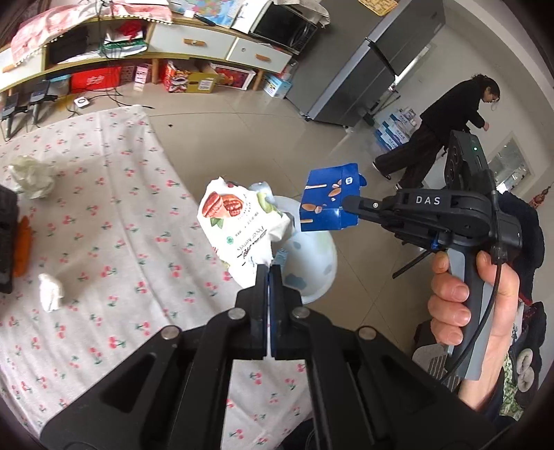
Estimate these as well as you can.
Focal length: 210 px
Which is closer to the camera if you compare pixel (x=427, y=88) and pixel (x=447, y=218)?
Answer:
pixel (x=447, y=218)
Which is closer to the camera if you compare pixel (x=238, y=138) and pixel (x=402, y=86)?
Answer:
pixel (x=238, y=138)
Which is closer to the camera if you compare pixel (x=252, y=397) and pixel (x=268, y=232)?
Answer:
pixel (x=268, y=232)
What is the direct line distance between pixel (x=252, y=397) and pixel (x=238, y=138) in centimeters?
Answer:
96.6
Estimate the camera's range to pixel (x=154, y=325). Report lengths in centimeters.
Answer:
16.9
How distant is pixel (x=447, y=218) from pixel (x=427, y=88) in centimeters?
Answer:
372.7
